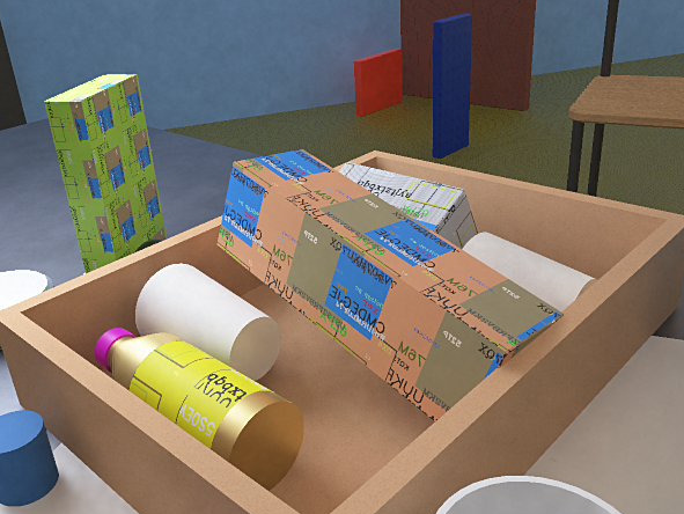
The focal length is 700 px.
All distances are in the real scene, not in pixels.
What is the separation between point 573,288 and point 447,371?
12.5 centimetres

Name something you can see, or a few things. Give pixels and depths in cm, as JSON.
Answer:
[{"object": "box", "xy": [107, 168], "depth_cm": 58.8}, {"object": "bottle", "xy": [207, 401], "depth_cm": 38.5}, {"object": "cylinder", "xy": [17, 457], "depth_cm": 38.3}, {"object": "cup", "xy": [208, 320], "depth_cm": 46.3}]

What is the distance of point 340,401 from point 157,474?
0.153 metres

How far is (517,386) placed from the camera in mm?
364

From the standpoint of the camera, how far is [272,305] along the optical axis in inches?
23.03

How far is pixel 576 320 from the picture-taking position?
16.15 inches

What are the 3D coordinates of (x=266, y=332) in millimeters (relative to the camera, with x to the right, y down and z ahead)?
(-51, 51, 470)

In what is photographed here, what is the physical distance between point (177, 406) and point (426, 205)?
0.263m

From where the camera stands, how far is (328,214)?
17.48 inches

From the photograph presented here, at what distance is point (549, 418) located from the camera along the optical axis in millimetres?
411

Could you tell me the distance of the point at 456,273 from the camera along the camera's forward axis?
423mm

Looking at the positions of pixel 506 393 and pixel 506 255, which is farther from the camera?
pixel 506 255

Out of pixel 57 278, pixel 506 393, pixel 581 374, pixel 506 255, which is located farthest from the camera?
pixel 57 278

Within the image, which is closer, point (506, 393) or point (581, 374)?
point (506, 393)

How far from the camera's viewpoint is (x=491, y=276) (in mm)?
431

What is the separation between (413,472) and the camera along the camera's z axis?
0.307 m

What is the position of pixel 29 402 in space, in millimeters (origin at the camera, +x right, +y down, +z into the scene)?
(-213, 99, 463)

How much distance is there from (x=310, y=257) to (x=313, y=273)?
1.1cm
